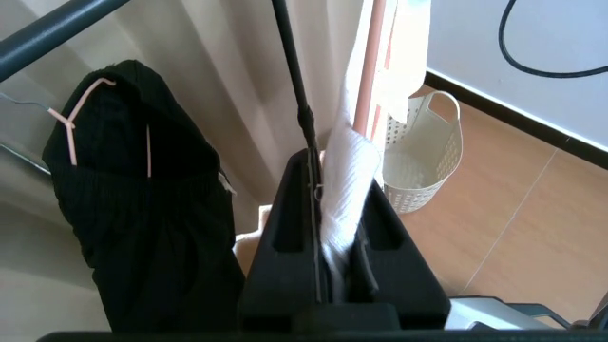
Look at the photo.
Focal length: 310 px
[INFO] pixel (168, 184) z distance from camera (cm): 36.4
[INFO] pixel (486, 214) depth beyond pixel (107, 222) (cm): 98.6
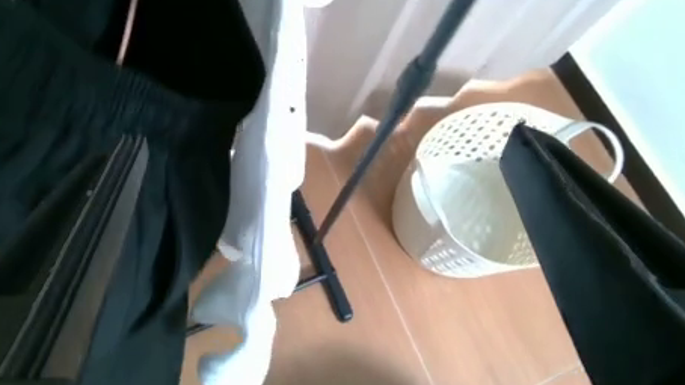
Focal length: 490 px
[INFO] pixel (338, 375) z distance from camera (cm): 119.5
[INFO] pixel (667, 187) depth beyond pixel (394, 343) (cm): 19.4
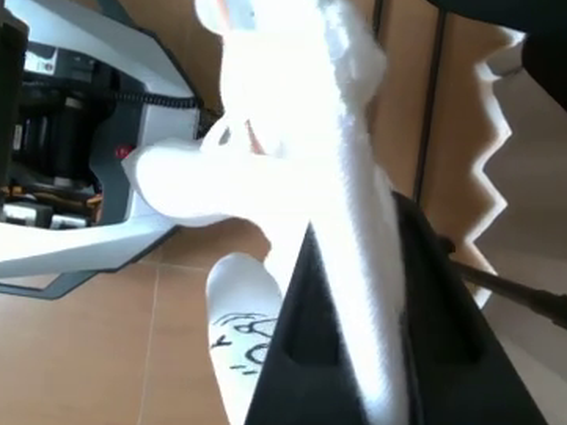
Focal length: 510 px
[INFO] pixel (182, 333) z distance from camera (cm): 127.4
